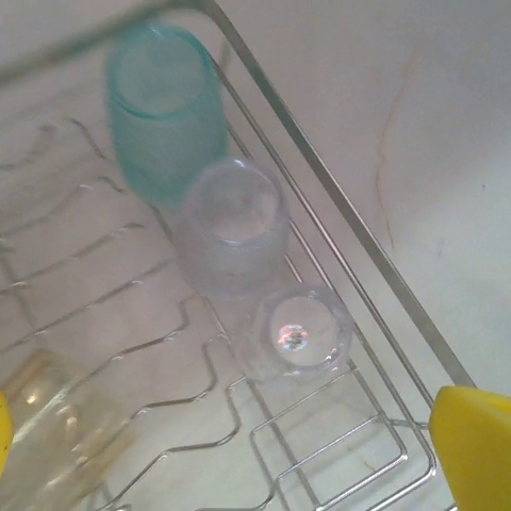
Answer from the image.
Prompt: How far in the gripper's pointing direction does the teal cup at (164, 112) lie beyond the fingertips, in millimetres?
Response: 136 millimetres

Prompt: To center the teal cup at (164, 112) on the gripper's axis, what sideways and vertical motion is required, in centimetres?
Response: 2.5 centimetres left, 4.7 centimetres up

